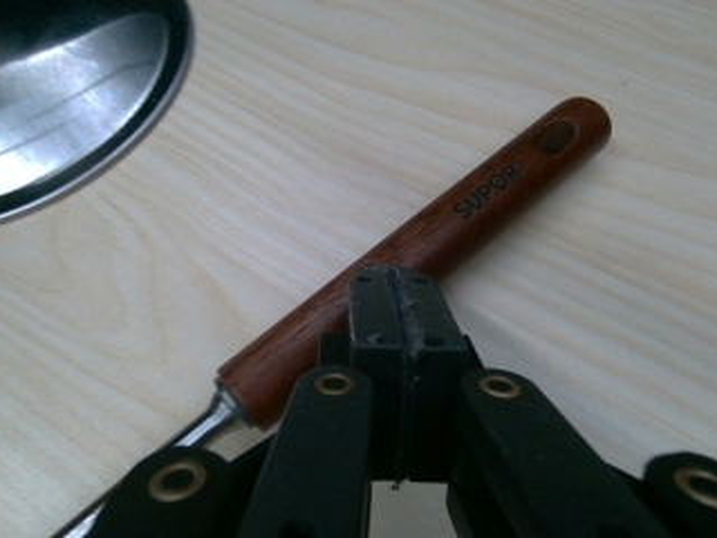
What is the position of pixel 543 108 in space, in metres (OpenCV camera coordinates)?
(0.059, -0.052, 0.159)

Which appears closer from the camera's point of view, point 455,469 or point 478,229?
point 455,469

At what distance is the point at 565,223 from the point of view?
0.14m

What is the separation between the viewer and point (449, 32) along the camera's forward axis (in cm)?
17.6

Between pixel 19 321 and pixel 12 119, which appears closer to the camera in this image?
pixel 19 321

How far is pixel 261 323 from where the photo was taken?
12.9 cm

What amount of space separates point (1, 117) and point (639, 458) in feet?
0.69

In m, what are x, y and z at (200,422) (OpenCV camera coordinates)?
(-0.038, 0.037, 0.117)

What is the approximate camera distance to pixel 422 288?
9.0cm

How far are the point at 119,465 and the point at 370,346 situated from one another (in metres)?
0.08

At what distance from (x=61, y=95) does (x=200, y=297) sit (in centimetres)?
9.4

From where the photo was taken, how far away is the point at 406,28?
178mm

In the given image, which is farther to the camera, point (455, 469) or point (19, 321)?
point (19, 321)

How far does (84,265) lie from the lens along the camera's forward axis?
138 mm

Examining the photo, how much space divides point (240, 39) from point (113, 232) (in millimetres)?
88

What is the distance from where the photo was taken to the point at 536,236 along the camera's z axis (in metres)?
0.14

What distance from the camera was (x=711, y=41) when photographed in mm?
169
